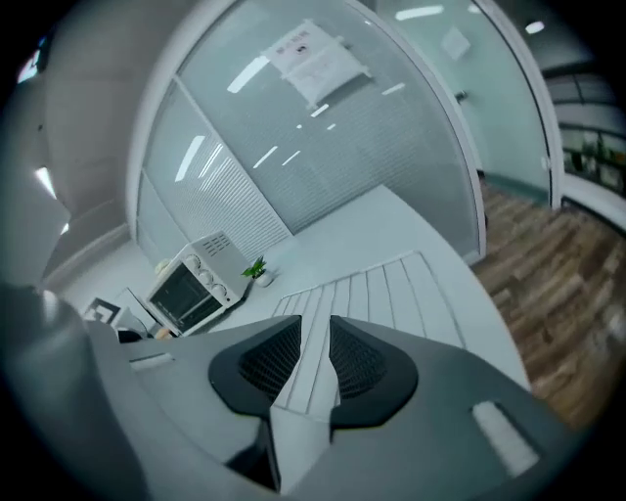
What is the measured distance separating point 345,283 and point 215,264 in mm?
423

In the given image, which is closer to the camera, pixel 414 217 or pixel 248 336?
pixel 248 336

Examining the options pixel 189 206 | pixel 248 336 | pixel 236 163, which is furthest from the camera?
pixel 189 206

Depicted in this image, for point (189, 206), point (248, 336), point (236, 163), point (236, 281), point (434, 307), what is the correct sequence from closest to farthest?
point (248, 336) < point (434, 307) < point (236, 281) < point (236, 163) < point (189, 206)

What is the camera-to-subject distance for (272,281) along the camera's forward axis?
48.3 centimetres

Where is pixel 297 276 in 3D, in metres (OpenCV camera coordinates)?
(-0.044, 0.082, 0.396)

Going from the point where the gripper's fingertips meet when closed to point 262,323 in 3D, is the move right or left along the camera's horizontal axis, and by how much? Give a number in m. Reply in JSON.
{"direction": "left", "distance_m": 0.027}

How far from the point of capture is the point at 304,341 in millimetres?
195

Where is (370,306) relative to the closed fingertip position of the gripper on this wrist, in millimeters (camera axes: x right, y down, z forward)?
(82, 27, 75)

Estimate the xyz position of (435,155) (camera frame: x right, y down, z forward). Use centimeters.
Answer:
(58.9, -44.2, 52.3)

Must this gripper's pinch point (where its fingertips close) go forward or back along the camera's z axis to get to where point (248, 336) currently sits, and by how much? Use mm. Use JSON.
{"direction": "back", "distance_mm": 36}

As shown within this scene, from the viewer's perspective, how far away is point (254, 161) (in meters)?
0.743

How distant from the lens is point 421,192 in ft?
2.061

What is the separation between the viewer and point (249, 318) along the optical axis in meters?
0.355

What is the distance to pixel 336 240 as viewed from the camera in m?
0.440

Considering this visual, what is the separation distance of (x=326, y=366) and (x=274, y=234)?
34.59 inches

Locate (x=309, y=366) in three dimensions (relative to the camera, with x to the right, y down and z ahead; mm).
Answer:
(-5, 150, 155)

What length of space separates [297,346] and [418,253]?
0.681ft

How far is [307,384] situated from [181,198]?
1553 mm

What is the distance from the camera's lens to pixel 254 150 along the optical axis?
0.708 m

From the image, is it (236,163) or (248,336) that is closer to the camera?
(248,336)

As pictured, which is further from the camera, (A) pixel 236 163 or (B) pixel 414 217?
(A) pixel 236 163

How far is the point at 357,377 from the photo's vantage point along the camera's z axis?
6.8 cm

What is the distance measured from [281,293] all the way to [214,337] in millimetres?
321

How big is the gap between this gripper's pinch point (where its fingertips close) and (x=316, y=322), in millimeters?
128

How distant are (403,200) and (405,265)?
24.85 inches

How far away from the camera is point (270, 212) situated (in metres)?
0.876
